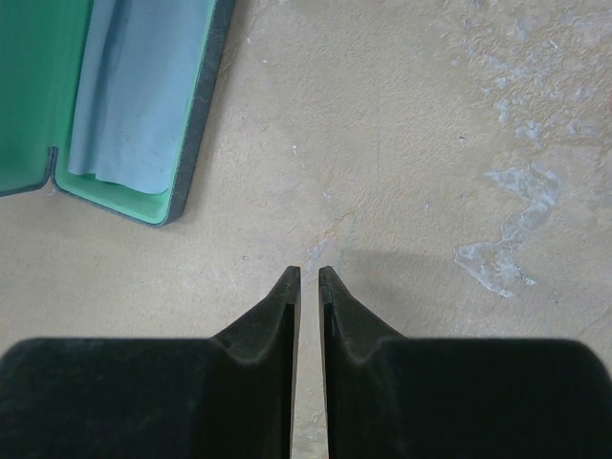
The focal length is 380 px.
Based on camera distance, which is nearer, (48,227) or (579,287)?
(579,287)

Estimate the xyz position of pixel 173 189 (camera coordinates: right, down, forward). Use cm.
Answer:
(-6.5, -2.1, 17.4)

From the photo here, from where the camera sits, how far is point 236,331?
8.5 centimetres

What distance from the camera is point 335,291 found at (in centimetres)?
11.5

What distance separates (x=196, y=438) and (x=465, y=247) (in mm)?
160

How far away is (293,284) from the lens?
0.12 metres

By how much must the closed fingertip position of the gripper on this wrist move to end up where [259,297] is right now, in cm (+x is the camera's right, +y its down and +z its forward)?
(-2.6, 1.7, 4.6)

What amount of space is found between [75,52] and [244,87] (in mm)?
77

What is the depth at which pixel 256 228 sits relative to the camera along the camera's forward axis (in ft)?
0.62

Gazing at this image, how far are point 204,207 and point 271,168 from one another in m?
0.04

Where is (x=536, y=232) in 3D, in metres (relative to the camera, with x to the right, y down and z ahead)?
(0.099, -0.001, 0.164)

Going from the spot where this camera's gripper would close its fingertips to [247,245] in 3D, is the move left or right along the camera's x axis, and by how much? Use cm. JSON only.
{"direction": "left", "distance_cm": 3.2}

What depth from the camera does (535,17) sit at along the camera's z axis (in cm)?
14.9

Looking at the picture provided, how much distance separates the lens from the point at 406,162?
169mm

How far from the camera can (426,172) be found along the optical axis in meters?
0.17

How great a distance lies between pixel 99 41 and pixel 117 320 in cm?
14.6

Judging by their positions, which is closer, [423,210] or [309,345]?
[423,210]

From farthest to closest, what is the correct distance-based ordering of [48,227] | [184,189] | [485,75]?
[48,227] > [184,189] > [485,75]

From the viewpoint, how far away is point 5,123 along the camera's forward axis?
0.15m

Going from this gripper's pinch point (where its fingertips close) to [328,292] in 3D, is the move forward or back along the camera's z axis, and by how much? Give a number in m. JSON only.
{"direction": "back", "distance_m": 0.036}

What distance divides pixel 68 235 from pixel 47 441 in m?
0.22

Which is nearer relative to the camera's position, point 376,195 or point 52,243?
point 376,195

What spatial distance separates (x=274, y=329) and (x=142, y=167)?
0.14m

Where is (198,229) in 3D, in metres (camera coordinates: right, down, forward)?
(-0.059, -0.002, 0.195)

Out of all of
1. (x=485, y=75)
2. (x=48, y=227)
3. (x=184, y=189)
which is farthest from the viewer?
(x=48, y=227)

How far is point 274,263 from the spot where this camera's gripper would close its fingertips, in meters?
0.04

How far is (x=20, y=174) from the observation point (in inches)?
6.63
